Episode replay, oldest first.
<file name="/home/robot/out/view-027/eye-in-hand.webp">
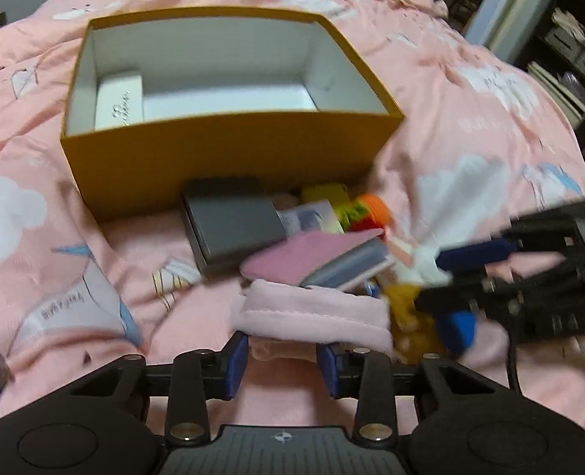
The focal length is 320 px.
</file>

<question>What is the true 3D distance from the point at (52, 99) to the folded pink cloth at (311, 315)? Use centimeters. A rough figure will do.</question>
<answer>Roughly 40cm in a straight line.</answer>
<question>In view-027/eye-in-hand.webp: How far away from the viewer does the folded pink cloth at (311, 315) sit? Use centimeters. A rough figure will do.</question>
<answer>Around 15cm.</answer>
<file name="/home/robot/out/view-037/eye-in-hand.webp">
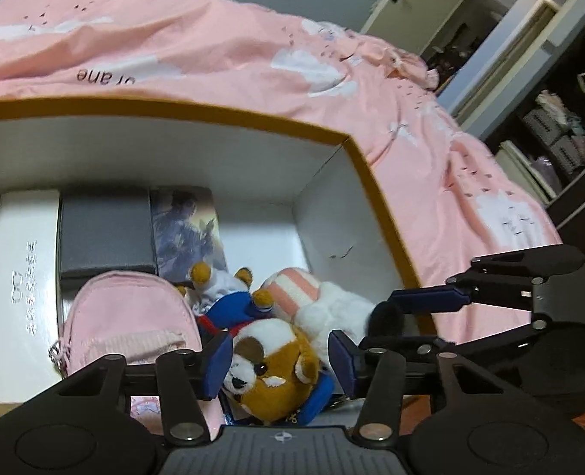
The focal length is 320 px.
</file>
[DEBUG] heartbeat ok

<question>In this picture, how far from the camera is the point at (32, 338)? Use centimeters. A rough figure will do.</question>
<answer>Depth: 14cm.</answer>
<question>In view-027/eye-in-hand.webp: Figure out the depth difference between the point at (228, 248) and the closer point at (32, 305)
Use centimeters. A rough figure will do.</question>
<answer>It's 11cm farther away.</answer>
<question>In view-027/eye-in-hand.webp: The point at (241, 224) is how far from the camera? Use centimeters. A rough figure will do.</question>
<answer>The point at (241, 224) sits about 26cm away.</answer>
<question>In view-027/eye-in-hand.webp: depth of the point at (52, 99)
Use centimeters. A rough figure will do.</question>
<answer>Around 29cm.</answer>
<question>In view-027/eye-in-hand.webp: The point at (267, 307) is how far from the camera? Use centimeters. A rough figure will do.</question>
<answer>It's 15cm away.</answer>
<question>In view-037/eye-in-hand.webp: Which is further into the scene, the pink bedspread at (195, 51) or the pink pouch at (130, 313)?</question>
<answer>The pink bedspread is the more distant one.</answer>
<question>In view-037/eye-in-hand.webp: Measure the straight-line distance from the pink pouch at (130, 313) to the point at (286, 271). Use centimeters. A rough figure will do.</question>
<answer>I get 13cm.</answer>
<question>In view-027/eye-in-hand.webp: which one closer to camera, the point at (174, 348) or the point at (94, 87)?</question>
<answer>That would be the point at (174, 348).</answer>
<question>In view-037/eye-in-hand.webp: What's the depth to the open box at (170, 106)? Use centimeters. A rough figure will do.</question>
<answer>Around 19cm.</answer>
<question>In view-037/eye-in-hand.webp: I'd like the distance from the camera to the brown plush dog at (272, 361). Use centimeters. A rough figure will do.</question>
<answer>Its depth is about 18cm.</answer>
